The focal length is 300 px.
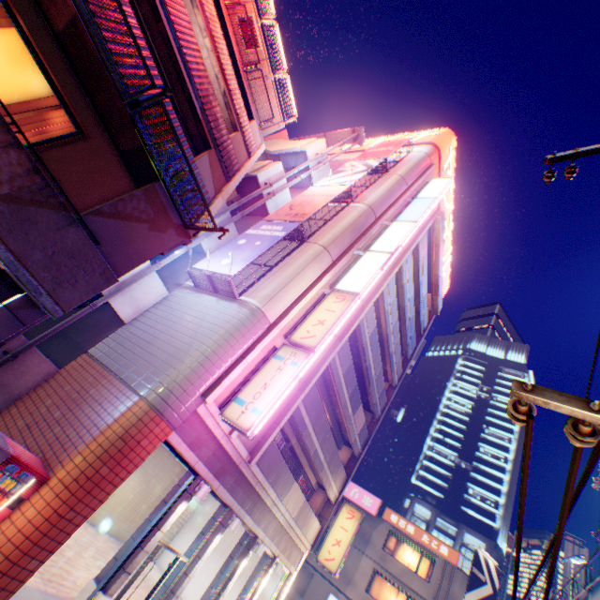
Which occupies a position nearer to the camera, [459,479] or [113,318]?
[113,318]

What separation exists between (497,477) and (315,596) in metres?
41.8

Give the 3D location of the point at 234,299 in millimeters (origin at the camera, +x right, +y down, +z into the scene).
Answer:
(-2474, -18, 11391)

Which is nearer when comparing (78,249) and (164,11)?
(78,249)

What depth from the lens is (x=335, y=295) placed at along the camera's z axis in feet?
42.5

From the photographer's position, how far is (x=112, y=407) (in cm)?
837

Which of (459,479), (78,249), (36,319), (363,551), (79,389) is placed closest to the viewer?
(78,249)

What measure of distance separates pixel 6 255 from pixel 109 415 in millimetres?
5224

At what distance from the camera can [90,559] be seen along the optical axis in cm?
1145

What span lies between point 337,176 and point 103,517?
22.3 m

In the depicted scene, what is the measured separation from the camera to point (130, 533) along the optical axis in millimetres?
16578

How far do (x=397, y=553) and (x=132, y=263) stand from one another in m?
30.0

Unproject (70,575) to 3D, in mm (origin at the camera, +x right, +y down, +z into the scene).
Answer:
(-7259, 8713, 9500)

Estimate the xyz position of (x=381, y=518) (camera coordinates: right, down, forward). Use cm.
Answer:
(698, 1885, 2583)

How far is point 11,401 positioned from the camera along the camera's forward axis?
377 inches

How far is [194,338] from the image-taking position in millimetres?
10000

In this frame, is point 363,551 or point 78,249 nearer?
point 78,249

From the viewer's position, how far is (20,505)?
21.8 ft

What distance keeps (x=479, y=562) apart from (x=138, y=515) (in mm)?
24831

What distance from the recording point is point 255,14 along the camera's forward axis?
15.3m

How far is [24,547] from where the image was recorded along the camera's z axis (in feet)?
20.9

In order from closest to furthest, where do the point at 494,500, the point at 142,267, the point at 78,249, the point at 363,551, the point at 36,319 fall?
1. the point at 78,249
2. the point at 36,319
3. the point at 142,267
4. the point at 363,551
5. the point at 494,500

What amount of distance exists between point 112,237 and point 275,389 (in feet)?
20.6
